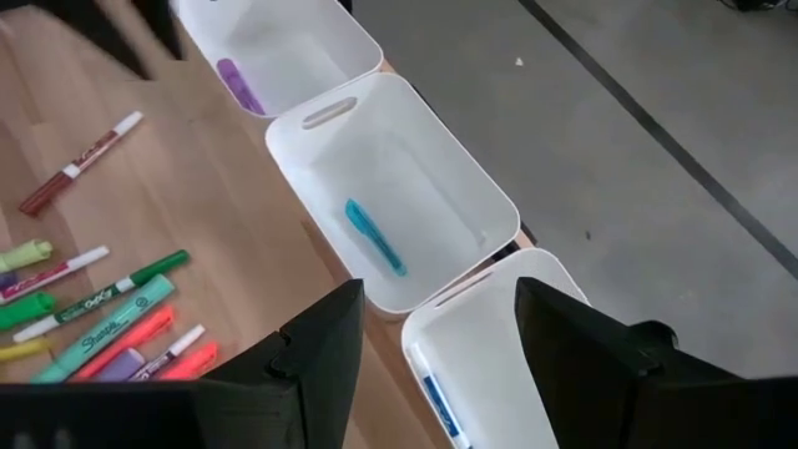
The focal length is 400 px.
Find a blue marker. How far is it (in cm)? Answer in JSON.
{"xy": [358, 217], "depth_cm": 38.3}
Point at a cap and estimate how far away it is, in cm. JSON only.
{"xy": [34, 306], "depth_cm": 32.1}
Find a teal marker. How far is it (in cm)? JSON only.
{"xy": [158, 287], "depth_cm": 34.1}
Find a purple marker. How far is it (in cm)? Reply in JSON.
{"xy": [122, 367], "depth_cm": 31.0}
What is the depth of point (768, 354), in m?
1.30
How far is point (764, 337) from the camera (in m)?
1.32
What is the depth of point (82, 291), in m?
0.34
